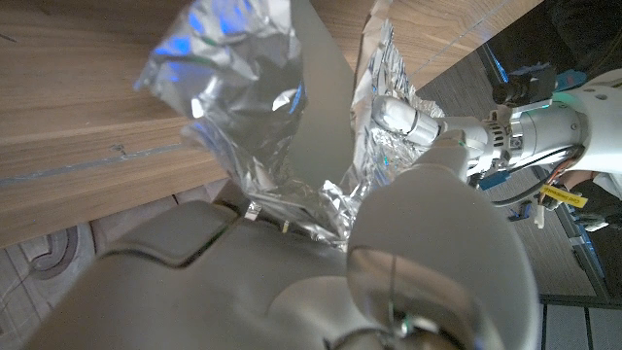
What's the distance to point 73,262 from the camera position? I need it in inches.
16.9 in
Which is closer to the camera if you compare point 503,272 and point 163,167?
point 503,272
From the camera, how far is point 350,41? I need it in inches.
11.8 in
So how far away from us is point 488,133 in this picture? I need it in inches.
8.5 in
